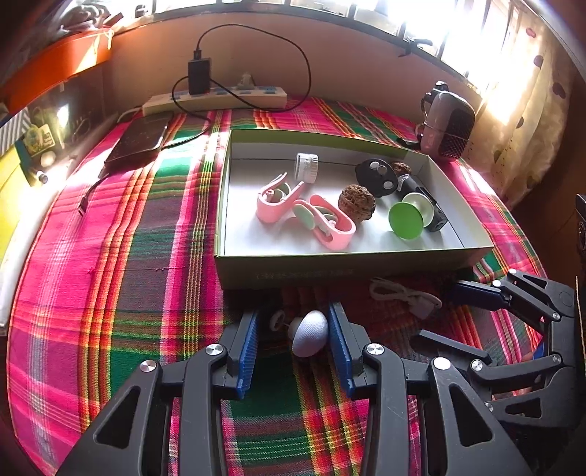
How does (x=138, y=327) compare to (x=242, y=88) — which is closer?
(x=138, y=327)

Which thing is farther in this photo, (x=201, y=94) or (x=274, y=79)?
(x=274, y=79)

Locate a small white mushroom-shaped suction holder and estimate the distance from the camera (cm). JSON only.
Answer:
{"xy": [307, 337], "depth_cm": 9.9}

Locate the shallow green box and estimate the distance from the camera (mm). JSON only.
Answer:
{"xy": [329, 266], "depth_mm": 122}

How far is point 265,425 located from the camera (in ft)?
0.292

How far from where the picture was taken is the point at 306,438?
0.285 ft

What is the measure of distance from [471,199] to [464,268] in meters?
0.179

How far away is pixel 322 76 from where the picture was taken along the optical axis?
38.9 cm

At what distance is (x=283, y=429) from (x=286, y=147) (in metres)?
0.228

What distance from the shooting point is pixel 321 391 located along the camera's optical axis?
10.4 cm

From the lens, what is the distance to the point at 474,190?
0.986 feet

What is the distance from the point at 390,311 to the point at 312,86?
1.597ft

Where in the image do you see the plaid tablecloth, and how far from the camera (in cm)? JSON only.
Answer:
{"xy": [128, 256], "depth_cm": 13.2}

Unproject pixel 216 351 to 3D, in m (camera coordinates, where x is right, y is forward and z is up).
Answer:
(-0.029, 0.077, -0.039)

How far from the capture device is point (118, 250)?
133 millimetres

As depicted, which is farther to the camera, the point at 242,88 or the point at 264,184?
the point at 242,88

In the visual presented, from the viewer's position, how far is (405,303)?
0.473ft

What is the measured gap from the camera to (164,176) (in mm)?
187

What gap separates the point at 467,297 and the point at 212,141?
30.0 centimetres

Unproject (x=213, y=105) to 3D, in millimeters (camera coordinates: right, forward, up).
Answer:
(-131, 302, 236)
